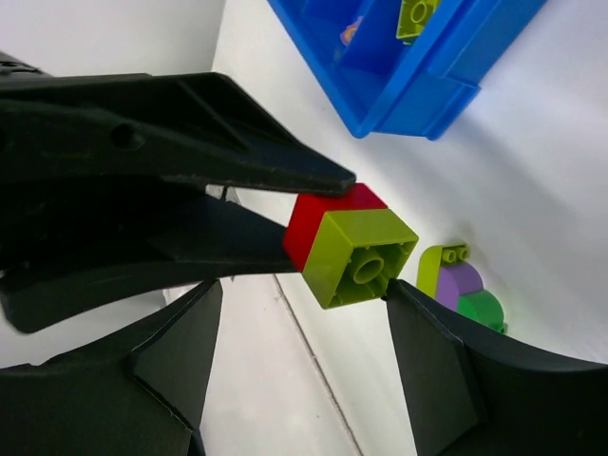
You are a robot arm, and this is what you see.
Question: Euclidean distance to the gripper's fingertips: which is smaller, that of the yellow-green lego at (362,249) or that of the blue tray at (463,37)? Name the object.
Answer: the yellow-green lego

Question: Which way along the left-right axis of the frame is the hand from the purple brick at (459,279)?
Answer: left

Question: would the yellow-green lego at (362,249) travel farther from the camera or closer to it on its way to the purple brick at (459,279)?
Answer: farther

Question: in the photo, does the purple brick at (459,279) have to go down or up to get to the blue tray at (463,37)?
Answer: up

